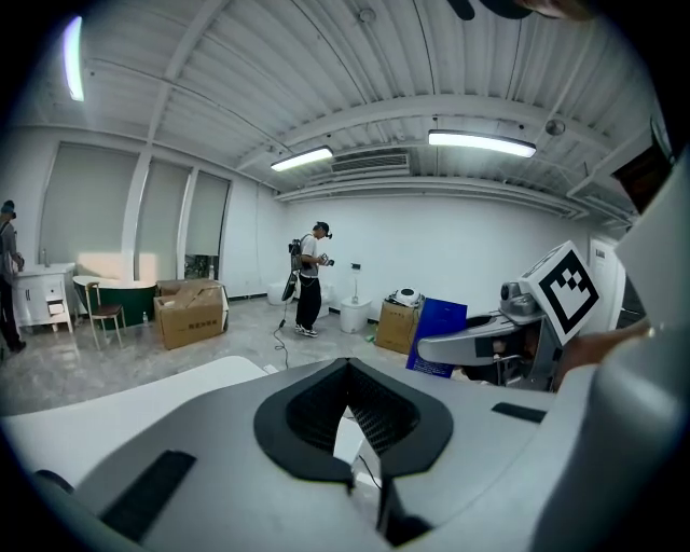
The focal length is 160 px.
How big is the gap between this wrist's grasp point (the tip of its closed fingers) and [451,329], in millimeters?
119

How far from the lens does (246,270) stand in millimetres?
3444

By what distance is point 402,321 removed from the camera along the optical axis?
83.99 inches

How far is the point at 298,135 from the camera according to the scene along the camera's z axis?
179.7 centimetres

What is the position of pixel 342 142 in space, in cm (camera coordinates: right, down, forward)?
(-5.1, -206.4, 210.8)

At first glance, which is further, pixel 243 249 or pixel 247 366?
pixel 243 249

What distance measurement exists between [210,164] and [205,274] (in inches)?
88.28

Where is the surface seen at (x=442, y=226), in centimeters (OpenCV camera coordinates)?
(171.5, -87.7, 258.2)

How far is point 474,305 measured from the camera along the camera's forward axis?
2369 millimetres

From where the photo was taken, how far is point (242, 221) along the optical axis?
3.199m

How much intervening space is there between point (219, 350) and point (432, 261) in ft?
11.135

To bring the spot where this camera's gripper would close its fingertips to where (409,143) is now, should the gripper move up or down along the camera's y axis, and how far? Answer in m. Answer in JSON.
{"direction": "up", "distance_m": 1.819}

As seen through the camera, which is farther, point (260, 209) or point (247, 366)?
point (260, 209)

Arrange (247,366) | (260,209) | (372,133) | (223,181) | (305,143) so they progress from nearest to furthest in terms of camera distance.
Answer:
(247,366) → (372,133) → (305,143) → (223,181) → (260,209)

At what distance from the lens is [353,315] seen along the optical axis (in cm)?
259.4

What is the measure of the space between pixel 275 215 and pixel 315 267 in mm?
2641

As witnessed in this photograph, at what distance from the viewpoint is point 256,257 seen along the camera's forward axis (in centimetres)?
360.7

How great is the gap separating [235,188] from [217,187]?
1.302ft

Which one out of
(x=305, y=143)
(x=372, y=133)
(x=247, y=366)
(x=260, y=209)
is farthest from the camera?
(x=260, y=209)

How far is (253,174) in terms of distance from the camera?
2.929 metres

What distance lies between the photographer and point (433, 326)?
166 millimetres

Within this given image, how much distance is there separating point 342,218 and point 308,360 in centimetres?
279.8

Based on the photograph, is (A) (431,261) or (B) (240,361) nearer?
(B) (240,361)

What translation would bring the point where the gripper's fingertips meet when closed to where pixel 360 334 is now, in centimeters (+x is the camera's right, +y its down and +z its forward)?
(24.0, 91.6, 250.0)

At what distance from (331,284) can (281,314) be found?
3.980 ft

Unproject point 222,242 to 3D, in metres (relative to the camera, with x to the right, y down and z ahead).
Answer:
(-2.591, -0.726, 2.936)

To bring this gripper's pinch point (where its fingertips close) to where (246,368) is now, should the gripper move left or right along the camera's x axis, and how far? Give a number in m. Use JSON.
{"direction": "left", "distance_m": 0.514}
